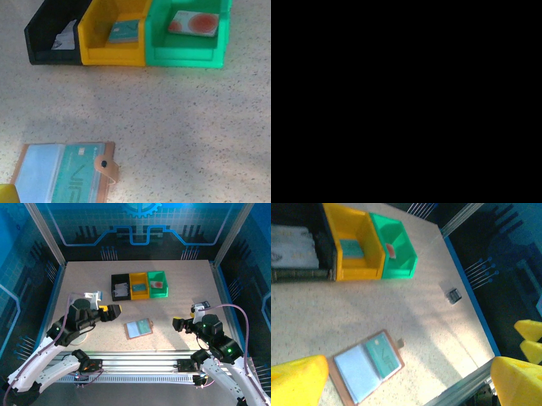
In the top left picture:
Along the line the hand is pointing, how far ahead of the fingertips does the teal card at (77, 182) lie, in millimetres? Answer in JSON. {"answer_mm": 197}
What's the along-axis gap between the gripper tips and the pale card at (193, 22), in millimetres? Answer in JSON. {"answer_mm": 410}
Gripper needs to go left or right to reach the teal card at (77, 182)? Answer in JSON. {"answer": "left"}
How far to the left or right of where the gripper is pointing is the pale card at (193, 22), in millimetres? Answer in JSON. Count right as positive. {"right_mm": 90}
